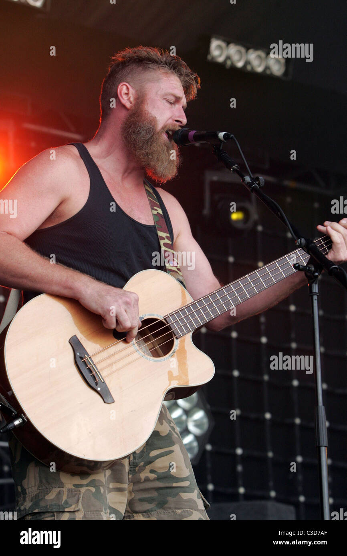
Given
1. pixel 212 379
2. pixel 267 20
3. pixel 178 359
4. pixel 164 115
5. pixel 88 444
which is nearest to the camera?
pixel 88 444

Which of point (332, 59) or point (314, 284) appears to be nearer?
point (314, 284)

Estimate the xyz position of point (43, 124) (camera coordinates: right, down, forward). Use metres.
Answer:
(-1.15, -1.36, 5.04)

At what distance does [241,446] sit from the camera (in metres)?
5.88

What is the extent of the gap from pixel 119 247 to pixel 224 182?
3.49 metres

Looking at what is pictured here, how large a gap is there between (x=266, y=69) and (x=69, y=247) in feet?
10.4

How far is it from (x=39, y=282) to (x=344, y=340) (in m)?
5.15

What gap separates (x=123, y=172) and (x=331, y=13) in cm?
259

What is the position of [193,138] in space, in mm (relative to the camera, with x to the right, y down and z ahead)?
(92, -636, 2592)

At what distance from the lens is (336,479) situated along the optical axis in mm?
6301

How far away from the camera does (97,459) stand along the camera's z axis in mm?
2033

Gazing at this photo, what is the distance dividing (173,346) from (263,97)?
10.8 feet

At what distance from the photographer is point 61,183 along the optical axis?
248 centimetres

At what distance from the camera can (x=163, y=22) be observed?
448 cm

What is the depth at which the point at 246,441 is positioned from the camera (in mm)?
5906

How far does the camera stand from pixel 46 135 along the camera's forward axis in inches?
201

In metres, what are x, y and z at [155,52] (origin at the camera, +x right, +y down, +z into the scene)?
(-0.10, -1.23, 3.10)

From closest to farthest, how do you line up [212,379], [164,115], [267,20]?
[164,115] → [267,20] → [212,379]

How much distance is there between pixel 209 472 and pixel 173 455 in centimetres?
344

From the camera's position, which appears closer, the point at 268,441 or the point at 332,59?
the point at 332,59

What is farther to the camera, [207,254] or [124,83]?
[207,254]

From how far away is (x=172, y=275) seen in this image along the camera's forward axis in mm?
2750

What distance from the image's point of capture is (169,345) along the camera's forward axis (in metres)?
2.48
